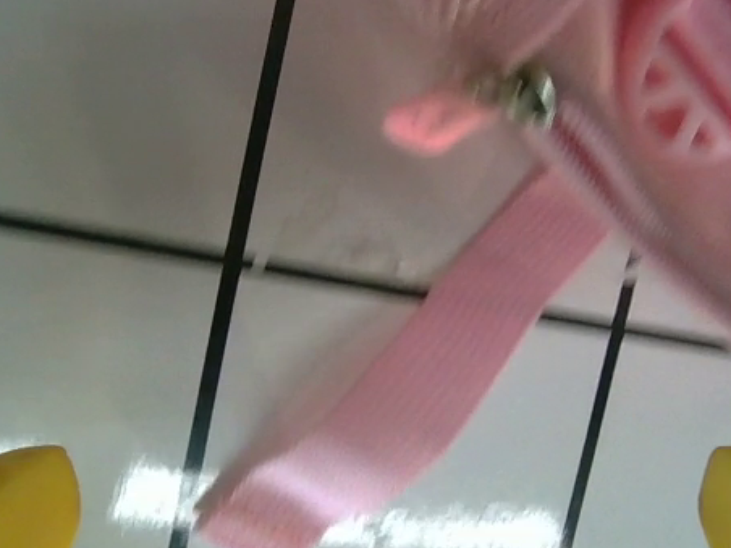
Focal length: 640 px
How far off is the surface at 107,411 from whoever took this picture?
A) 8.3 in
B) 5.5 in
B) 5.5 in
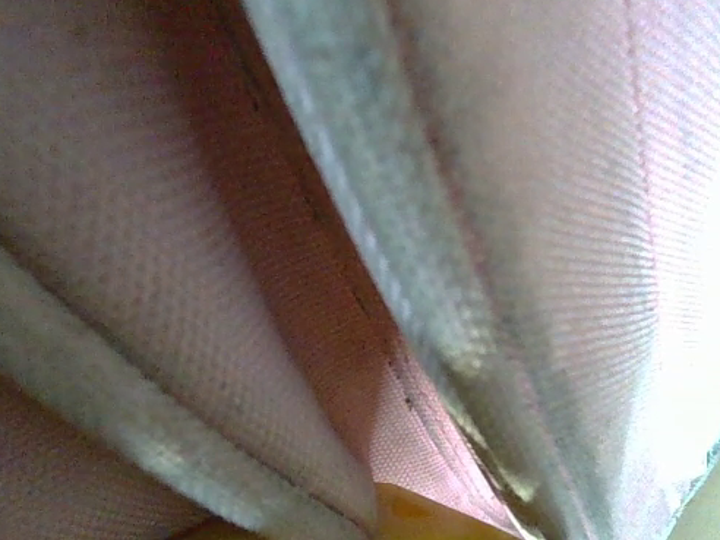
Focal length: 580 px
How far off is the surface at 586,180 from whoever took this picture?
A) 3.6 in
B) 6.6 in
A) 3.6 in
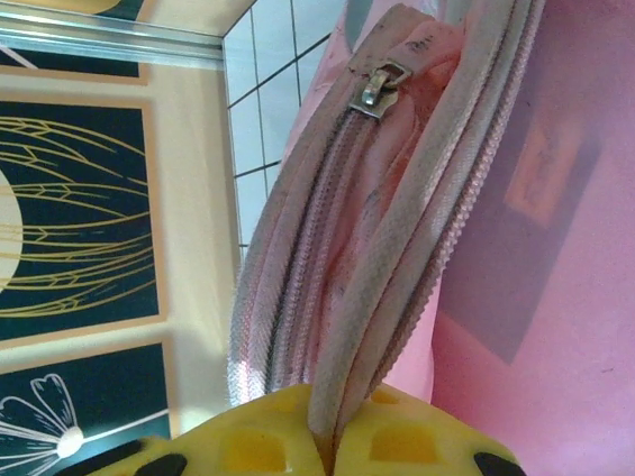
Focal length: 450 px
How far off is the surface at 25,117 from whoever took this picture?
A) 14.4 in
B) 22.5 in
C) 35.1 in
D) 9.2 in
B) 22.5 in
